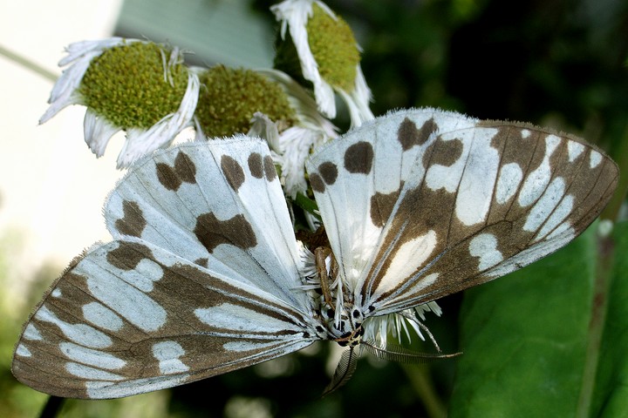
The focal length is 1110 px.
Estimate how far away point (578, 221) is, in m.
0.076
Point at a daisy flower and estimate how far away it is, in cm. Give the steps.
Pixel: (126, 93)
Endpoints: (58, 79), (194, 107)
Size in the image = √((194 − 58)² + (107 − 79)²) = 139 px
Actual size ≈ 1.2 cm
Distance from the camera = focal length × actual size / size in the image = 1110 × 1.2 / 139 = 9.6 cm
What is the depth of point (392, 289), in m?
0.081
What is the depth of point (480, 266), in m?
0.079
